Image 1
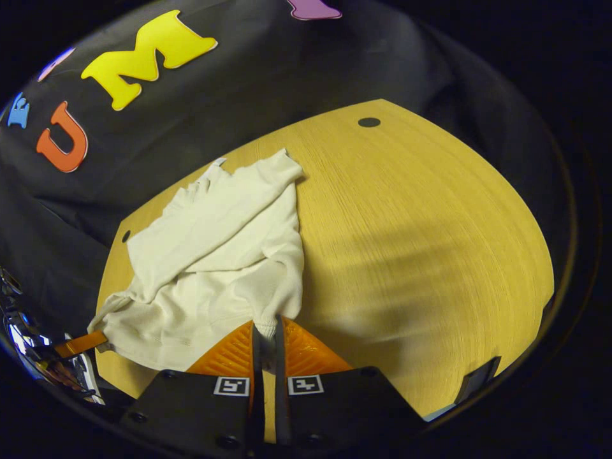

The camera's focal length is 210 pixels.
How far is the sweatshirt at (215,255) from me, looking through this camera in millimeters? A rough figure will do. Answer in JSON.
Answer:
{"value_mm": 288}
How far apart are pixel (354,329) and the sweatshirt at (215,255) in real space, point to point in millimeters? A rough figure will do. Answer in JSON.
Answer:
{"value_mm": 229}
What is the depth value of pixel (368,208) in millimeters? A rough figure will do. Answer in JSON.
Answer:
{"value_mm": 289}
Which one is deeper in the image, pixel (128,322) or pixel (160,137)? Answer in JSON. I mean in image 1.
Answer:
{"value": "pixel (160,137)"}
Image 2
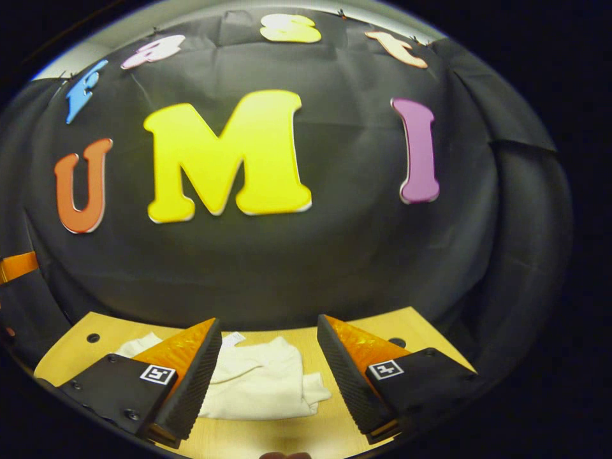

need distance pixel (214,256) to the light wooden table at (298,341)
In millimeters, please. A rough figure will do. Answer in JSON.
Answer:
{"value_mm": 318}
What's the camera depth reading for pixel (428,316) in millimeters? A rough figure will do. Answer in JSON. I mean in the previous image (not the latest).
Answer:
{"value_mm": 180}
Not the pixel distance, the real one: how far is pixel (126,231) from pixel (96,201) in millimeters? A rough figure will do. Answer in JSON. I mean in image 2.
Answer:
{"value_mm": 146}
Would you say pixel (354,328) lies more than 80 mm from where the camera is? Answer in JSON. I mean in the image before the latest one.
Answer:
{"value": true}
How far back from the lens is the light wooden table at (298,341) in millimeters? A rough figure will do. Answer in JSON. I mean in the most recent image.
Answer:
{"value_mm": 446}
